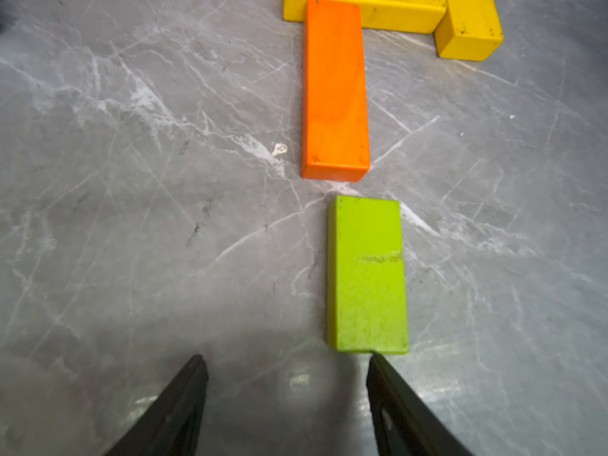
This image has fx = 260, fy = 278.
true distance the point at (368, 70) to the green block at (366, 276) (inches): 4
the desk at (89, 197) depth (inches): 4
sensor-to-orange block at (334, 91) distance (inches): 5
the green block at (366, 276) depth (inches): 4
the point at (62, 121) z-depth (inches): 4
